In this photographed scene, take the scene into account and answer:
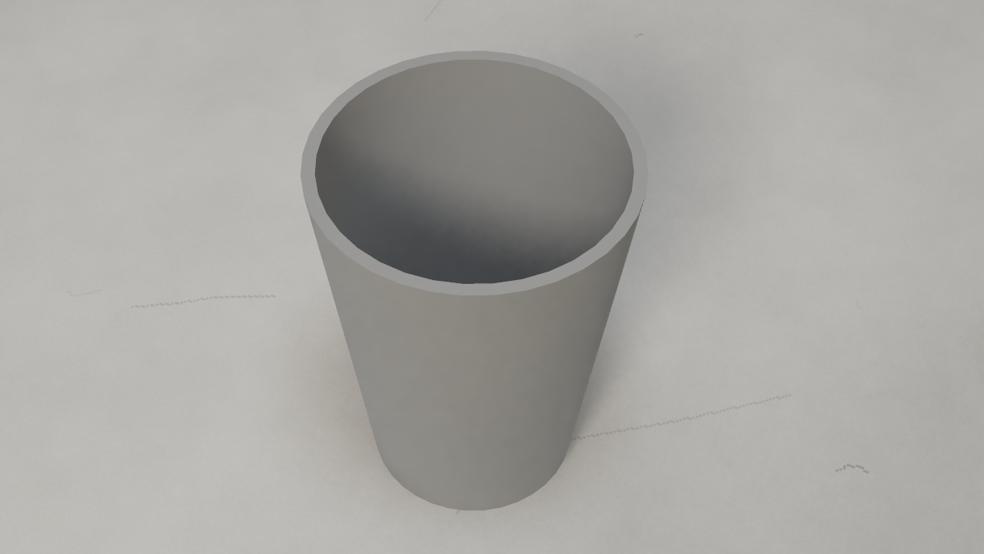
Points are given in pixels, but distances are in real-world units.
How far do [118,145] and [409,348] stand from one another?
0.597ft

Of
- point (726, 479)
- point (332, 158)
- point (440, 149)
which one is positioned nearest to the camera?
point (332, 158)

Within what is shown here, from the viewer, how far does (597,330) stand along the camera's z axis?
12.40 inches

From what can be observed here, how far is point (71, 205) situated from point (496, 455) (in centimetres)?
16.8

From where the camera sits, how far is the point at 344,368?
1.264ft

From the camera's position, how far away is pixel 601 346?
1.284ft

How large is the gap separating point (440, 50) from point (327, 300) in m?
0.112

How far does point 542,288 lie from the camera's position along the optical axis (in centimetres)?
28.0

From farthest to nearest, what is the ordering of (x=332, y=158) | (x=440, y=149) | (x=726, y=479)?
1. (x=726, y=479)
2. (x=440, y=149)
3. (x=332, y=158)

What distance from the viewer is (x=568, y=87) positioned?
1.048 feet

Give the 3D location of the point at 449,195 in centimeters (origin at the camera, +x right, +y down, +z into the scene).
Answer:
(-1.0, -2.0, 34.9)

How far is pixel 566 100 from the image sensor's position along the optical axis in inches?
12.67

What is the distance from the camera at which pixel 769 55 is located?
47.3 centimetres

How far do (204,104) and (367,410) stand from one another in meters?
0.150

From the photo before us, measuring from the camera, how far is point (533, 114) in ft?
1.082

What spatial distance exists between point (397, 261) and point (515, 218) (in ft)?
0.102

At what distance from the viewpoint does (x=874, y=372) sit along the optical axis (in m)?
0.387

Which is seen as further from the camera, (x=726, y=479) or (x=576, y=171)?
(x=726, y=479)

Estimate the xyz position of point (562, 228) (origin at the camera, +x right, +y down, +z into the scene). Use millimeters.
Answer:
(17, -12, 345)

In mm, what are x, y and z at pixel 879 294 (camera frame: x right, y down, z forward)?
(110, 5, 405)

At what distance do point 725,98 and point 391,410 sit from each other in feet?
0.610

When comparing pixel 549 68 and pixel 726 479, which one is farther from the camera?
pixel 726 479
